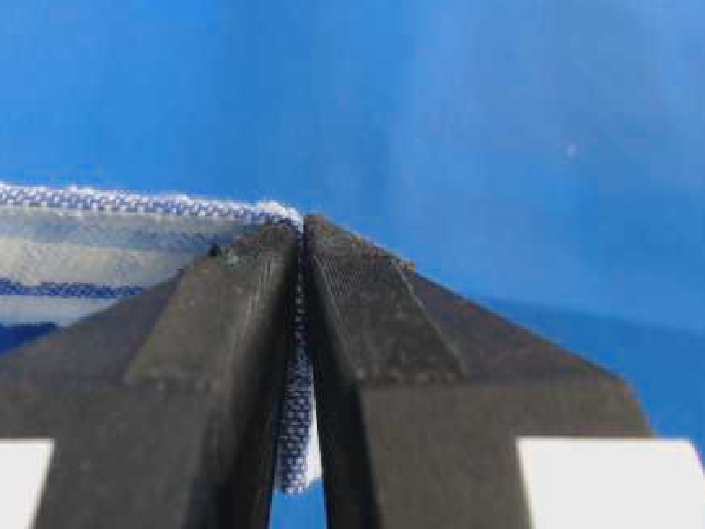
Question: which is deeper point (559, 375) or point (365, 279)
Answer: Point (365, 279)

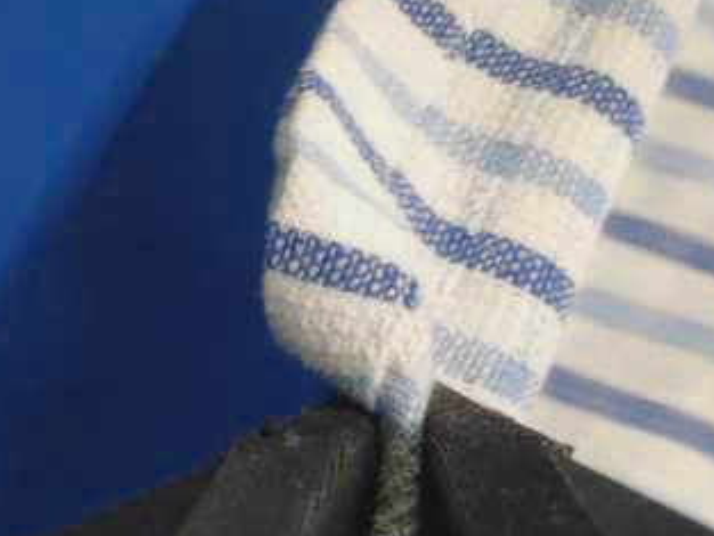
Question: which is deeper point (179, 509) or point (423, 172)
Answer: Point (423, 172)

